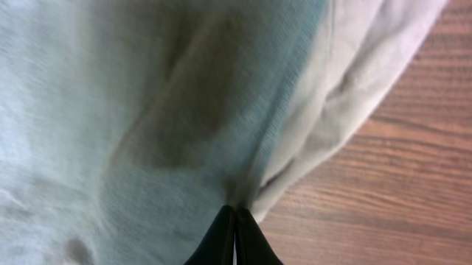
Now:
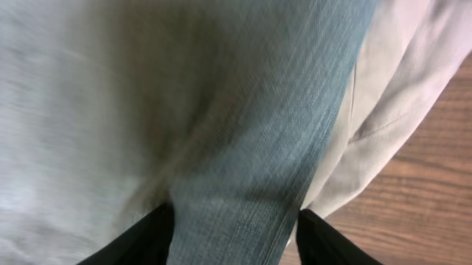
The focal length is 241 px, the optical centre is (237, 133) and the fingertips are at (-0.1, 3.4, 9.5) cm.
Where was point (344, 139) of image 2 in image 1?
[323, 91]
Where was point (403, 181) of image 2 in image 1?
[387, 142]
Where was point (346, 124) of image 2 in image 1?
[325, 76]
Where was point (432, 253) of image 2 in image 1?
[415, 215]
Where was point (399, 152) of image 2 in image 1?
[380, 109]
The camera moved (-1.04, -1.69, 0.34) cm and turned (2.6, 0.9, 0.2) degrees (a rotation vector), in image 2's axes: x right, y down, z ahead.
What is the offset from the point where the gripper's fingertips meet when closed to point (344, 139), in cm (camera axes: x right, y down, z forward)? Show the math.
Match in image 1: (323, 91)
Lens distortion: small
With the camera's turn undone = (323, 91) rotated by (-2.6, -0.9, -0.2) degrees = (318, 102)
Shift in y = 102 - 139 = -37 px
Pixels from centre = 102 - 133 = -31 px
Depth = (focal length × move down - pixels from centre × move ahead) / shift = (241 × (-1.69) - (-31) × 0.34) / (-37) = (-407.29 - (-10.54)) / (-37) = -396.75 / (-37) = 10.7 cm
Right of the camera = (x - centre x) × depth / focal length = (344 - 237) × 10.7 / 241 = 4.8 cm
Down from the camera = (y - centre y) × depth / focal length = (139 - 133) × 10.7 / 241 = 0.3 cm
From the fingertips = (right, down, depth) - fingertips = (4.8, 0.3, 10.7) - (-0.1, 3.4, 9.5) = (4.9, -3.1, 1.2) cm
If I closed now, would that point be between the fingertips? no
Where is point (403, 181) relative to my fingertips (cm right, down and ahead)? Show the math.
Match in image 1: (387, 142)
Lens distortion: small
With the camera's turn undone = (387, 142) rotated by (-2.6, -0.9, -0.2) degrees = (382, 152)
Shift in y = 152 - 181 = -29 px
Pixels from centre = 152 - 133 = 19 px
Depth = (focal length × move down - pixels from centre × move ahead) / shift = (241 × (-1.69) - 19 × 0.34) / (-29) = (-407.29 - 6.46) / (-29) = -413.75 / (-29) = 14.3 cm
Right of the camera = (x - centre x) × depth / focal length = (403 - 237) × 14.3 / 241 = 9.8 cm
Down from the camera = (y - centre y) × depth / focal length = (181 - 133) × 14.3 / 241 = 2.8 cm
From the fingertips = (right, down, depth) - fingertips = (9.8, 2.8, 14.3) - (-0.1, 3.4, 9.5) = (9.9, -0.6, 4.8) cm
If I closed now, would that point be between the fingertips? no
